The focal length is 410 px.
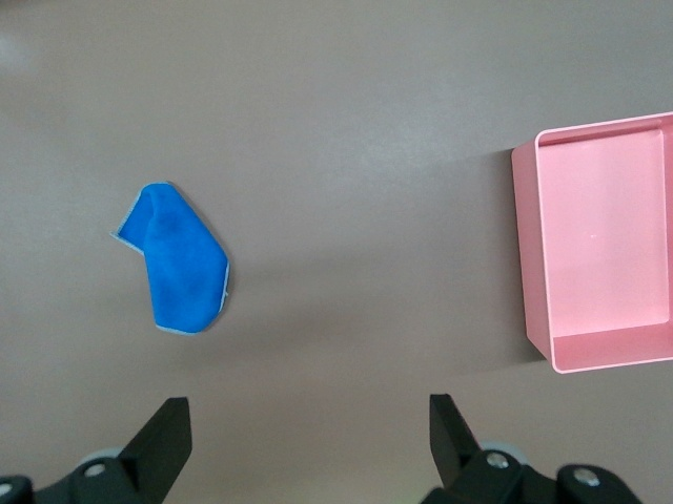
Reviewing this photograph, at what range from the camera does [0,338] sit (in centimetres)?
66.5

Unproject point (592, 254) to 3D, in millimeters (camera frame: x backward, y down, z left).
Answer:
(-613, 1, -385)

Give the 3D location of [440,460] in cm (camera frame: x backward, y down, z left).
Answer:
(-13.5, 6.9, -3.4)

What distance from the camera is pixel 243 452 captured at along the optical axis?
679 mm

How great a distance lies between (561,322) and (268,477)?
0.541m

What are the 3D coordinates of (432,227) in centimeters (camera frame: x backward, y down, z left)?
(-61.6, -4.0, -14.1)

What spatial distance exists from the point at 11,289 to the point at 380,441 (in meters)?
0.650

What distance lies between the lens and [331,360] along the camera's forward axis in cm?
65.1

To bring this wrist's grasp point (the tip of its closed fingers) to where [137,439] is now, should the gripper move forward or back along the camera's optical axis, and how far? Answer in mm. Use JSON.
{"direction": "back", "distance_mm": 45}

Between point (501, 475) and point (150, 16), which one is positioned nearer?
point (501, 475)

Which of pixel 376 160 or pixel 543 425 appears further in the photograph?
pixel 543 425

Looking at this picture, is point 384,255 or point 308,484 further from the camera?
point 308,484

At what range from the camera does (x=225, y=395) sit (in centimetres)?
66.6

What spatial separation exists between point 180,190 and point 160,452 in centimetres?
55.5

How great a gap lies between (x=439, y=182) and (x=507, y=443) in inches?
17.38

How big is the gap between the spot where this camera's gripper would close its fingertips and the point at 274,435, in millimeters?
572

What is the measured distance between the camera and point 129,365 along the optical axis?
66.5 cm

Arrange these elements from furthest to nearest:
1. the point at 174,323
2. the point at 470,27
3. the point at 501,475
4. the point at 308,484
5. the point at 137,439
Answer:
the point at 308,484 > the point at 174,323 > the point at 470,27 > the point at 137,439 > the point at 501,475

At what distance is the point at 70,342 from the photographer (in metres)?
0.662

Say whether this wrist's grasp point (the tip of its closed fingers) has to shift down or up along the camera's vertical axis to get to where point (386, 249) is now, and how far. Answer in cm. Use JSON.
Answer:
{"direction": "up", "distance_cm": 6.6}

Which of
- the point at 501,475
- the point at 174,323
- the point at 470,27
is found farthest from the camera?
the point at 174,323

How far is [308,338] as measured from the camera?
0.647 m

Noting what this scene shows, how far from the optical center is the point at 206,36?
58.7 centimetres

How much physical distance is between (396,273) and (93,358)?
1.692 ft

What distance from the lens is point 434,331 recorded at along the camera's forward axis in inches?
25.15

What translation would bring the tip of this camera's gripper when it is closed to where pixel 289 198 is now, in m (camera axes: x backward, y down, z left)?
(-0.453, -0.143, 0.064)

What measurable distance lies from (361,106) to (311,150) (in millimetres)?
96
